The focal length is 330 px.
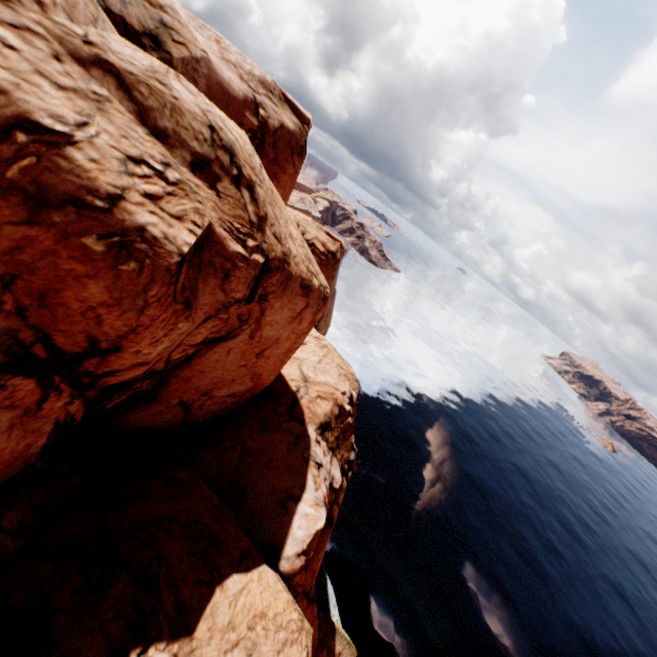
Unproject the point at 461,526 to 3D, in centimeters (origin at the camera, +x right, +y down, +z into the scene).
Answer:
(1755, 2609, 4338)

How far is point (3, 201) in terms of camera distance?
18.0ft

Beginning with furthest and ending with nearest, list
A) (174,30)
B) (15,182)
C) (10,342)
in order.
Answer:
(174,30) > (10,342) > (15,182)

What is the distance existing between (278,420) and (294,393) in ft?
6.95

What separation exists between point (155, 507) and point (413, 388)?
201 ft

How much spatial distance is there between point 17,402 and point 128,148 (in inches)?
240

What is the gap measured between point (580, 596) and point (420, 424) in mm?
30635

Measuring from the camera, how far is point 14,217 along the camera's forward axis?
5613 mm

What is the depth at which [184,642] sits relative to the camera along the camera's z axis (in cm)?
869

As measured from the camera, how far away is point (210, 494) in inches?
507

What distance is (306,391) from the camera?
69.1 feet

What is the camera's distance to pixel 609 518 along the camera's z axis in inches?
2849

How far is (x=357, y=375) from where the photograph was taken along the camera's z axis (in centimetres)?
5841

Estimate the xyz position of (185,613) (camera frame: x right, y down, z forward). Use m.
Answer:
(-3.97, 7.90, 9.11)

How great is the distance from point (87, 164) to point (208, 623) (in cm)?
1224

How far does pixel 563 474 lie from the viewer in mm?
76812

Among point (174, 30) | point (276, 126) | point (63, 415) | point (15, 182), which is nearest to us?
point (15, 182)

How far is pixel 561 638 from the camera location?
38.3m

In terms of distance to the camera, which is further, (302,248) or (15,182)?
(302,248)

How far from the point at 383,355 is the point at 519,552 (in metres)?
38.8

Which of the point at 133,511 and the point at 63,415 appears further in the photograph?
the point at 133,511

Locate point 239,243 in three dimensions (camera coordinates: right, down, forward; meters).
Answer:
(-2.82, -2.69, 10.44)

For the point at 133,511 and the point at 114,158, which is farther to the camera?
the point at 133,511
